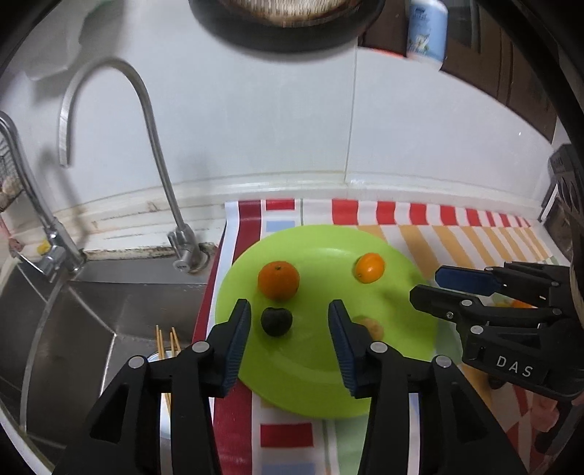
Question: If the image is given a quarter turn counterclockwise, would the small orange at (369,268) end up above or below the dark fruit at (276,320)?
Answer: above

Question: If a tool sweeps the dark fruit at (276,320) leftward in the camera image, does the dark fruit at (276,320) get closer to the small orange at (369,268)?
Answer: no

